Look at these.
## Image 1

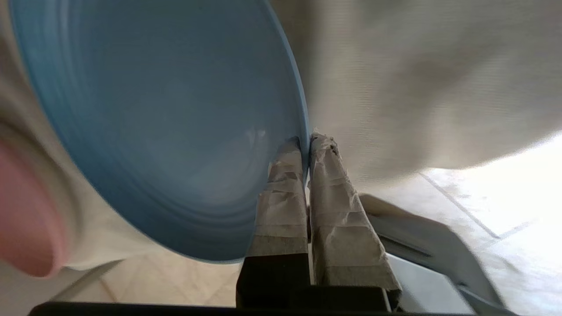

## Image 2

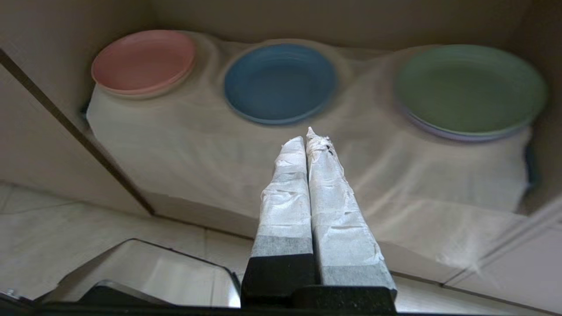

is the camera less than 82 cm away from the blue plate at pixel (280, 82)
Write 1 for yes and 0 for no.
1
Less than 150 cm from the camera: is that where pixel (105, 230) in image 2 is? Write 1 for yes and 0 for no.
1
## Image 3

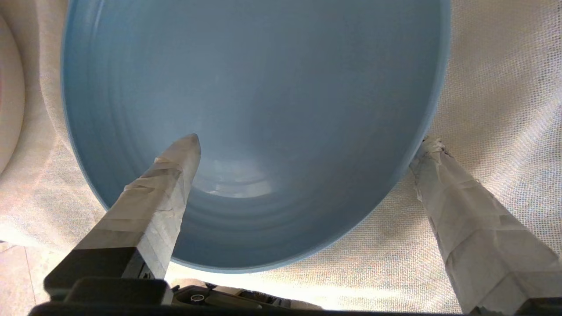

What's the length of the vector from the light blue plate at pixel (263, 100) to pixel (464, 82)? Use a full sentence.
The distance separating the light blue plate at pixel (263, 100) and pixel (464, 82) is roughly 8.8 cm.
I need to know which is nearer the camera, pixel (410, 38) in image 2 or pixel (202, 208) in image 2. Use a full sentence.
In the comparison between pixel (410, 38) in image 2 and pixel (202, 208) in image 2, the closer to the camera is pixel (410, 38) in image 2.
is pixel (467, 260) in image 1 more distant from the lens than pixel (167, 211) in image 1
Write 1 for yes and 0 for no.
1
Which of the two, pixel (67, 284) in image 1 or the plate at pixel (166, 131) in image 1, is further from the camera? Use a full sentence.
Out of pixel (67, 284) in image 1 and the plate at pixel (166, 131) in image 1, the one further from the camera is pixel (67, 284) in image 1.
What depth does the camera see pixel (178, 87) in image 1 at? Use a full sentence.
The camera depth at pixel (178, 87) in image 1 is 17.5 cm.
